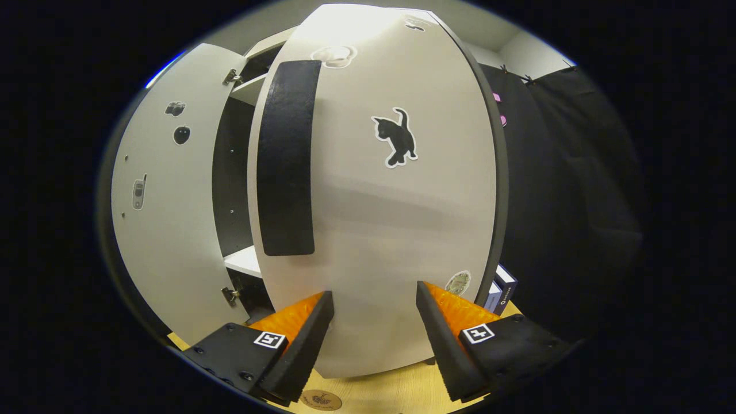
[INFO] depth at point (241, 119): 11.5in
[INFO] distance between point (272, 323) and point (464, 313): 4.7in
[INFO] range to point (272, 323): 3.2in
